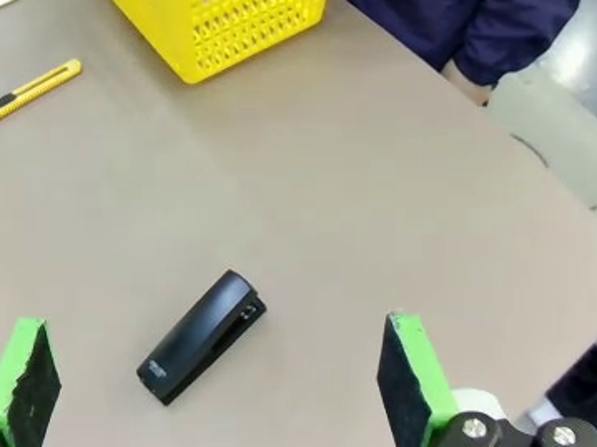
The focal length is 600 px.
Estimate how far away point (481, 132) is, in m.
0.587
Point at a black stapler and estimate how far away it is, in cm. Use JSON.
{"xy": [230, 306], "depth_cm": 45.3}
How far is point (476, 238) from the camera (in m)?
0.512
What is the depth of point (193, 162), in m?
0.608
